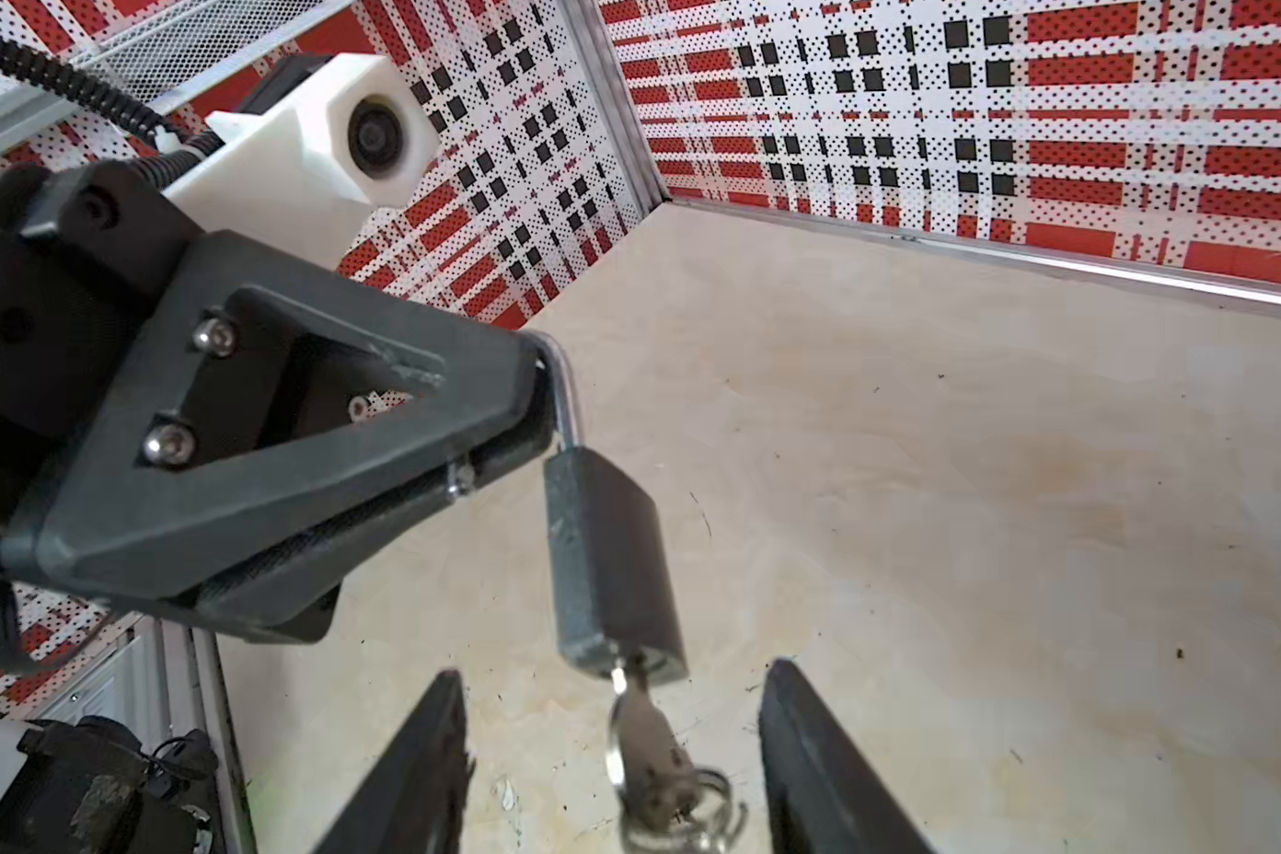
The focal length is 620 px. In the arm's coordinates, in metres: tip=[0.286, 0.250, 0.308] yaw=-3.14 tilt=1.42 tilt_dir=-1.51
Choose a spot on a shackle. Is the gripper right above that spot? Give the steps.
Shackle: pixel (566, 397)
Where the gripper would land: (601, 708)
Error right in the image: about 0.005 m (as if seen from straight overhead; perspective puts the point's pixel left of the landing spot)
Error up in the image: about 0.037 m
Image right, in the arm's axes = (cos(yaw), sin(yaw)) = (cos(-3.14), sin(-3.14)) = (-1.000, -0.002)
Image up, in the arm's axes = (-sin(yaw), cos(yaw)) = (0.002, -1.000)
Move = error right * image right + error up * image up = 0.005 * (-1.000, -0.002) + 0.037 * (0.002, -1.000) = (-0.005, -0.037) m
Target = tip + move = (0.286, 0.250) + (-0.005, -0.037) = (0.281, 0.213) m
Distance to move = sqrt((-0.005)^2 + (-0.037)^2) = 0.037 m
Lined up (within 0.02 m)? 0.037 >= 0.02, so no
